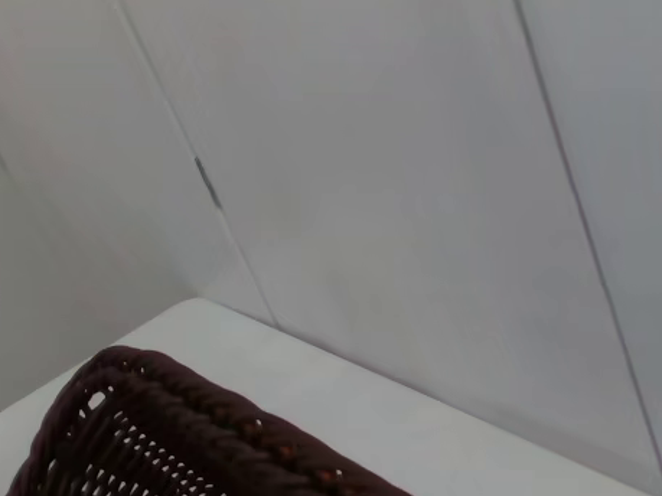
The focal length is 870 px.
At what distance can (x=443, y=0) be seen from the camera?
1.154 feet

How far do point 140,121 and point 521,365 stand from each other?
39.2 cm

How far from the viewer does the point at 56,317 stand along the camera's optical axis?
4.152ft

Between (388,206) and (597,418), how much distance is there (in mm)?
152

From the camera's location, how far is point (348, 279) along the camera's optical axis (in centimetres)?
56.9

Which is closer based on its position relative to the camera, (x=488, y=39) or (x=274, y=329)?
(x=488, y=39)

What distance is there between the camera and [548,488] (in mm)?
463

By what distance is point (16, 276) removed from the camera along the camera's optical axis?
1.221 metres

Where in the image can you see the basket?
(231, 440)

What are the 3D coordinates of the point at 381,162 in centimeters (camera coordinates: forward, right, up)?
(45.5, 2.6, 4.5)

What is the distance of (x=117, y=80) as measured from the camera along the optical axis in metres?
0.696

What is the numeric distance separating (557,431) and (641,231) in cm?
16.6

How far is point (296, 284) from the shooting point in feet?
2.123

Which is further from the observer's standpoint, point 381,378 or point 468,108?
point 381,378

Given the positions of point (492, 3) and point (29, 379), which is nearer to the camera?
point (492, 3)

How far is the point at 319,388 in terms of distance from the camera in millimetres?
639

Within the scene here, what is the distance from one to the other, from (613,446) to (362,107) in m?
0.208

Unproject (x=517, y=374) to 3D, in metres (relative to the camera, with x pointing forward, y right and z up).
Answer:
(0.469, 0.099, -0.068)
